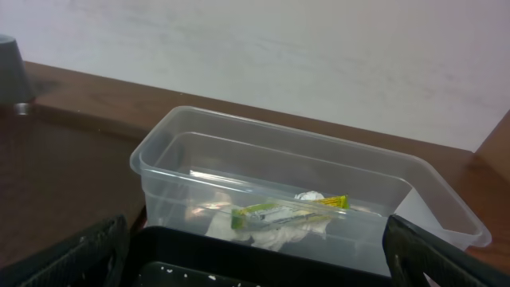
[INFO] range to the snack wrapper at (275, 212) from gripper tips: 14.4cm
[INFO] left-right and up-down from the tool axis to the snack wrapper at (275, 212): 2.0cm right and 8.4cm down
